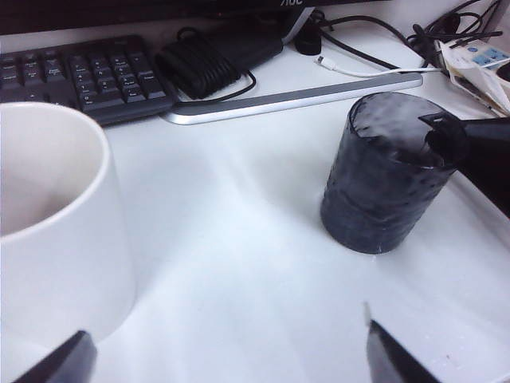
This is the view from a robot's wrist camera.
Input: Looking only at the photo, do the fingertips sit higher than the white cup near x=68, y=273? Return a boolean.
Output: false
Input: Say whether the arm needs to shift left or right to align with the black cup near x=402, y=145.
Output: right
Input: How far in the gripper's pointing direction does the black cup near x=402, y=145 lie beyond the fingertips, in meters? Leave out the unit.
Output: 0.186
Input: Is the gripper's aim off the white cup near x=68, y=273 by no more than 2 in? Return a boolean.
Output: false
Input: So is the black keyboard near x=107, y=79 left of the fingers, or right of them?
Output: left
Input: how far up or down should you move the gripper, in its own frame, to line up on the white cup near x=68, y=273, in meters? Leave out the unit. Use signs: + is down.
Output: 0.028
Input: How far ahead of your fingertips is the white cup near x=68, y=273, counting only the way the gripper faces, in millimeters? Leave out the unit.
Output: 56
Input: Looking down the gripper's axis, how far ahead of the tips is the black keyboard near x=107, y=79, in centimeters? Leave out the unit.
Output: 29.5
